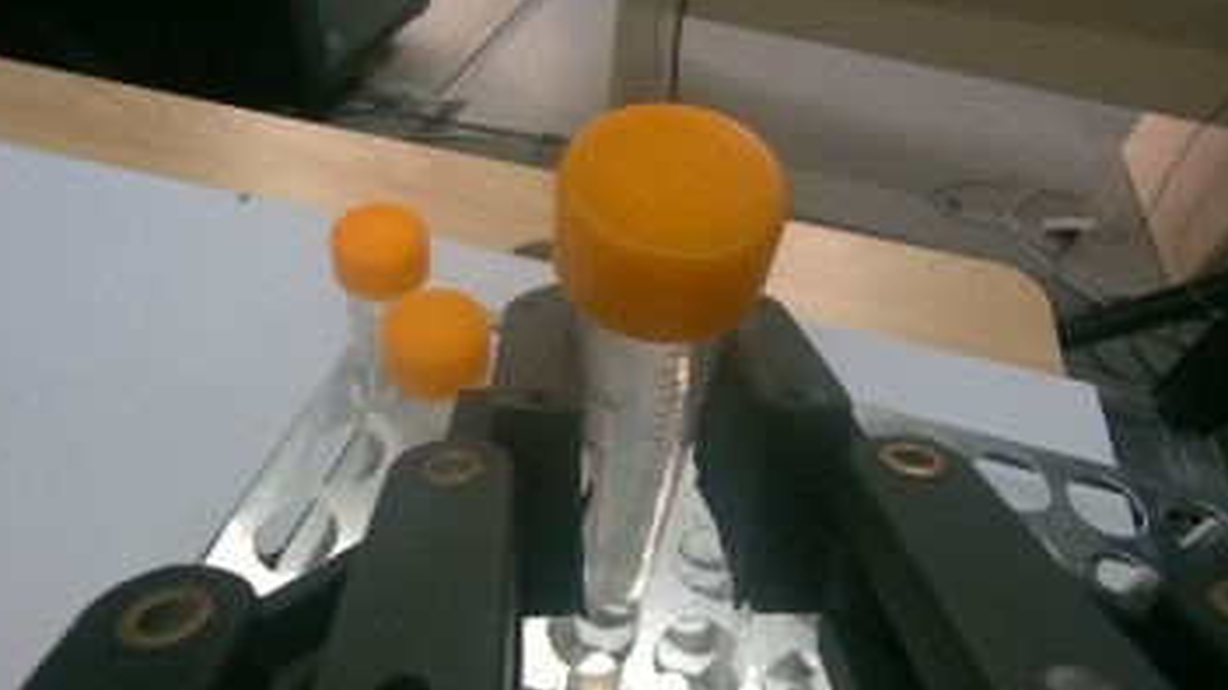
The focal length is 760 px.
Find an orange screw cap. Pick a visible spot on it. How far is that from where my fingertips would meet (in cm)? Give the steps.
Where the fingertips would meet: at (643, 401), depth ≈ 11.2 cm
Orange screw cap: at (439, 327), depth ≈ 14.3 cm
Ahead = object depth − fingertip depth = 14.3 − 11.2 = 3.1 cm
Right of the fingertips ≈ -3.6 cm
Down from the fingertips ≈ -1.2 cm
Straight-line distance = √(ahead² + right² + down²) = √(3.1² + (-3.6)² + (-1.2)²) = 4.9 cm
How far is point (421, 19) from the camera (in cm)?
205.8
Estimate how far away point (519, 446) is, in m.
0.078
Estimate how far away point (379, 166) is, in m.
0.436
